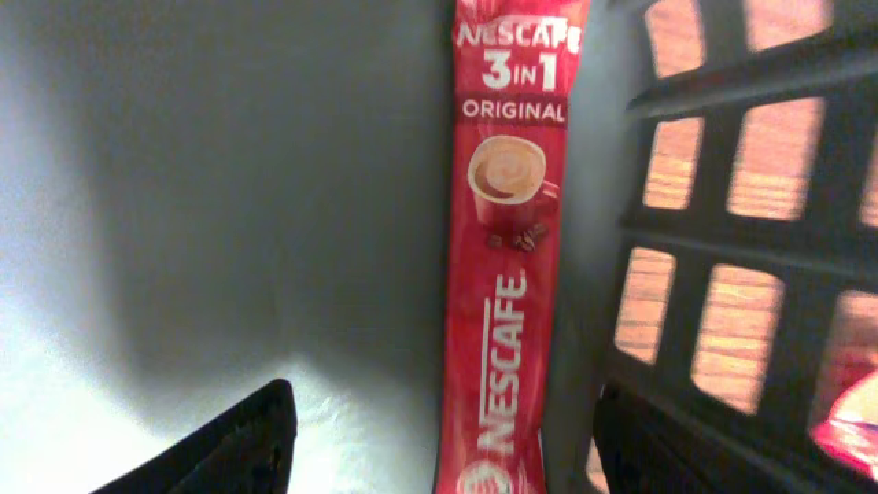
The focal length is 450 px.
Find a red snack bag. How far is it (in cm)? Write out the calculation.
Pixel: (516, 40)
Opposite edges: (451, 244), (558, 248)
Span in the image = √((558 − 451)² + (248 − 244)²) = 107 px
Actual span ≈ 2.7 cm
Distance from the camera = focal length × actual span ÷ span in the image = 450 × 2.7 ÷ 107 = 11.4 cm
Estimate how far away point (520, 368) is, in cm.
11.3
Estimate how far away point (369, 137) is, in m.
0.11
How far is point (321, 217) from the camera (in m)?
0.11
